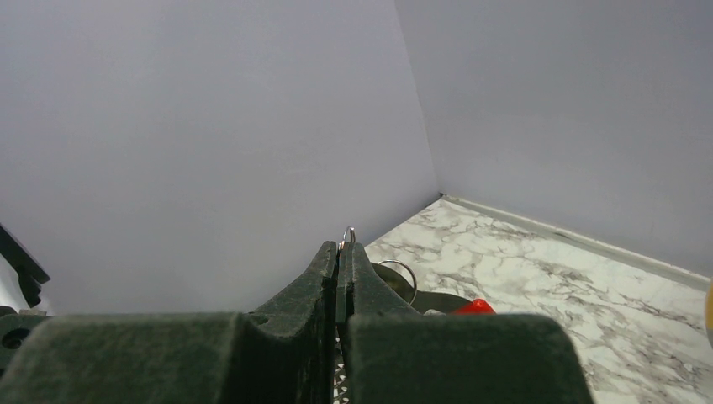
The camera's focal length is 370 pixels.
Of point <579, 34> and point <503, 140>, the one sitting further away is point <503, 140>.
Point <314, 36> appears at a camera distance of 0.739 m.
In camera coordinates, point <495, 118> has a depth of 0.741 m.
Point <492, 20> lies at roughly 0.633 m from the camera.
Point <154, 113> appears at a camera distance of 0.624 m.
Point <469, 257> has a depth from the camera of 0.746 m.
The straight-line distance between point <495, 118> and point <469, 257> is 0.290 m.
